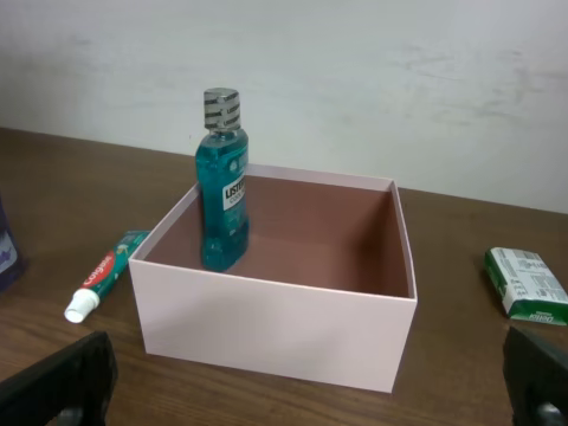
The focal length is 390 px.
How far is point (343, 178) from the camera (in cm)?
40.5
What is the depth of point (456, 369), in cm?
30.7
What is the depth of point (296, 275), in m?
0.400
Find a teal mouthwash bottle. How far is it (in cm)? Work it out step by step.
Pixel: (223, 149)
Opposite edges: (198, 179), (244, 179)
Size in pixels = 244 - 198 = 46 px
Actual size: about 4.2 cm
Depth = focal length * actual size / size in pixels = 390 * 4.2 / 46 = 35.6 cm
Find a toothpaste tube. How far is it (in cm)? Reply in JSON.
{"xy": [96, 288], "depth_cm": 33.8}
